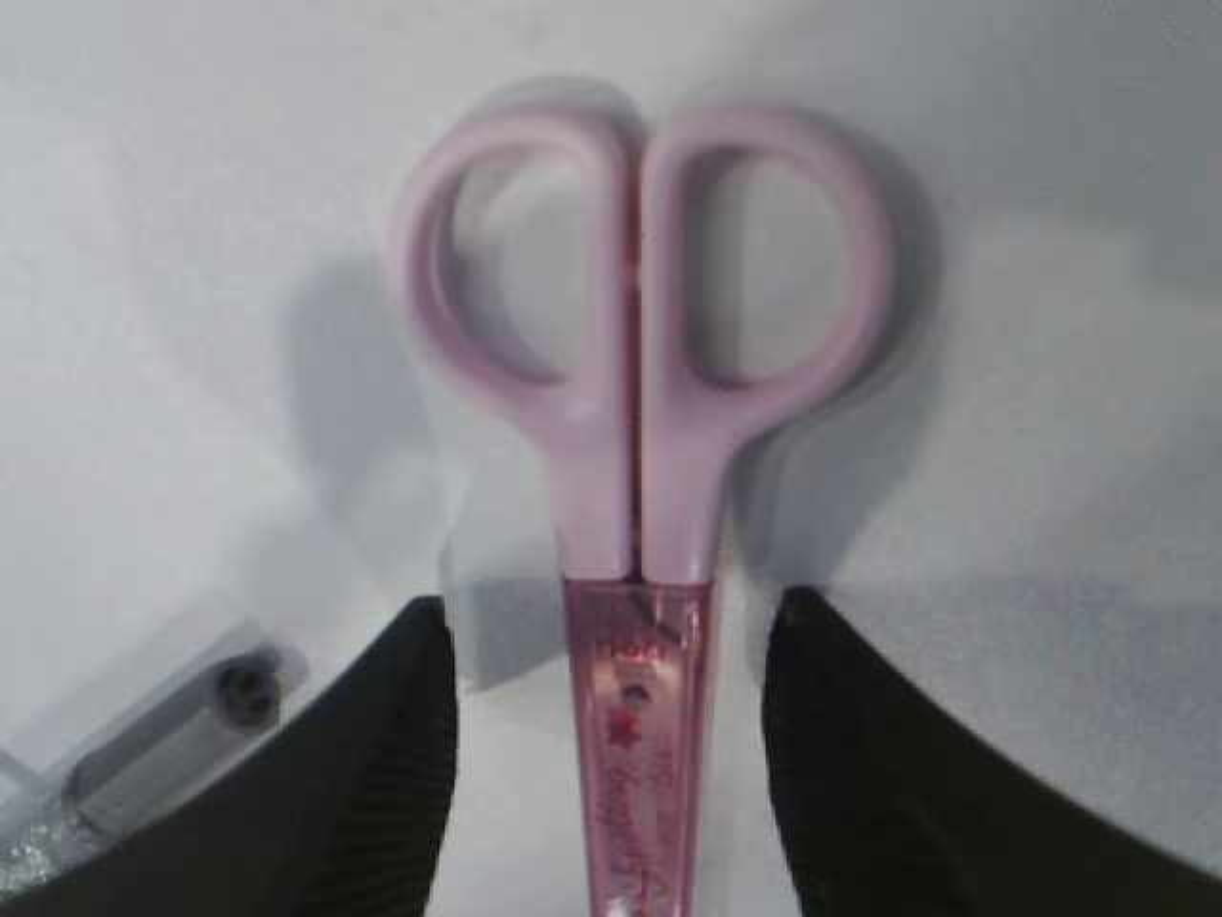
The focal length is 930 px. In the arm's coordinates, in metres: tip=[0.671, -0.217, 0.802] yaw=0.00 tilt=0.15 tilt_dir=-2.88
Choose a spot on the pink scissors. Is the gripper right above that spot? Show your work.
Pink scissors: at (640, 438)
Going straight down, the gripper lands at: (604, 618)
Offset right in the image ≈ 0.004 m
Offset up in the image ≈ 0.026 m
Image right, in the arm's axes = (cos(yaw), sin(yaw)) = (cos(0.00), sin(0.00)) = (1.000, 0.000)
Image up, in the arm's axes = (-sin(yaw), cos(yaw)) = (0.000, 1.000)
Move = offset right × image right + offset up × image up = 0.004 × (1.000, 0.000) + 0.026 × (0.000, 1.000) = (0.004, 0.026) m
New position = tip + move = (0.671, -0.217) + (0.004, 0.026) = (0.675, -0.191) m
Length of the move = √(0.004² + 0.026²) = 0.026 m
Lined up (within 0.02 m)? 0.026 ≥ 0.02, so no
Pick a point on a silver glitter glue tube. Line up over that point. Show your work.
Silver glitter glue tube: at (132, 763)
Going straight down, the gripper lands at: (604, 618)
Offset right in the image ≈ -0.064 m
Offset up in the image ≈ -0.023 m
Image right, in the arm's axes = (cos(yaw), sin(yaw)) = (cos(0.00), sin(0.00)) = (1.000, 0.000)
Image up, in the arm's axes = (-sin(yaw), cos(yaw)) = (0.000, 1.000)
Move = offset right × image right + offset up × image up = -0.064 × (1.000, 0.000) + (-0.023) × (0.000, 1.000) = (-0.064, -0.023) m
New position = tip + move = (0.671, -0.217) + (-0.064, -0.023) = (0.607, -0.240) m
Length of the move = √((-0.064)² + (-0.023)²) = 0.068 m
Lined up to begin with (within 0.02 m)? 0.068 ≥ 0.02, so no
